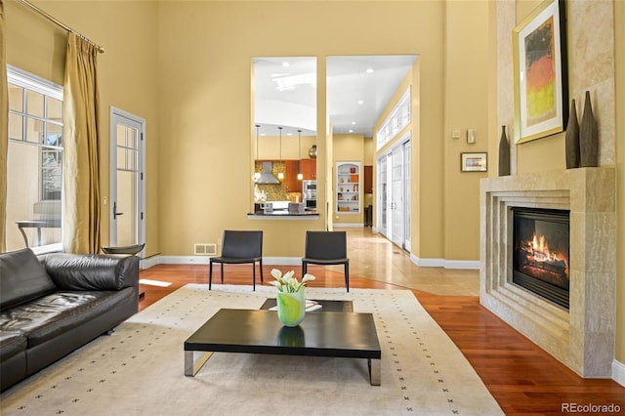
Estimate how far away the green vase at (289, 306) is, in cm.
256.2
